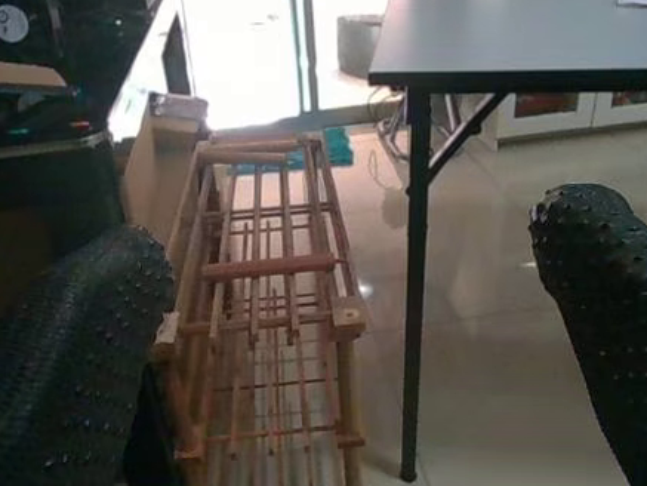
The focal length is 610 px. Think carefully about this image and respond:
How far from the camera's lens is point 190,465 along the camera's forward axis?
794 mm

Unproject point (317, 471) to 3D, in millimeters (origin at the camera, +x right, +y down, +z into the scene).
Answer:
(-11, 389, 1052)

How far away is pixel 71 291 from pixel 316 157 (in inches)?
40.23

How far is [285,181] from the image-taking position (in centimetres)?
100.0

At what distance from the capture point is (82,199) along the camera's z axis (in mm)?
619

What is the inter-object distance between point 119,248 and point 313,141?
3.365 feet

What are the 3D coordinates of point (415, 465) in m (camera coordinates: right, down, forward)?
(0.156, 0.378, 1.053)

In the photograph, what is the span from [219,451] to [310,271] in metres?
0.384

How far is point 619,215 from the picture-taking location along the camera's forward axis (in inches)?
3.45

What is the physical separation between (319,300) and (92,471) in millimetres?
700

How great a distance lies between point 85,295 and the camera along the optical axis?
7.5cm

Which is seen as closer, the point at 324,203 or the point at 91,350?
the point at 91,350

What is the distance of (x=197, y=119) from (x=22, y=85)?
643 millimetres

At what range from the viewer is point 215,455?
97.9cm

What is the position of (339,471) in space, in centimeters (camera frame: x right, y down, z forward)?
(2.7, 38.9, 105.4)

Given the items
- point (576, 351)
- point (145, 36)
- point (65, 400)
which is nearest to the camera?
point (65, 400)

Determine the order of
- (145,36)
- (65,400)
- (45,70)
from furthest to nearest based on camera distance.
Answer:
(145,36) → (45,70) → (65,400)

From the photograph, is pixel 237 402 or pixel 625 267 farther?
pixel 237 402

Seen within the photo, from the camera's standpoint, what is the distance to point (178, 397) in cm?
73.9

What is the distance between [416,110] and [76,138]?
389 mm

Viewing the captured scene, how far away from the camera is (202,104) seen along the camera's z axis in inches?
53.46

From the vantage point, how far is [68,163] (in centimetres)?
59.6

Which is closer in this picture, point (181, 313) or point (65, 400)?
point (65, 400)
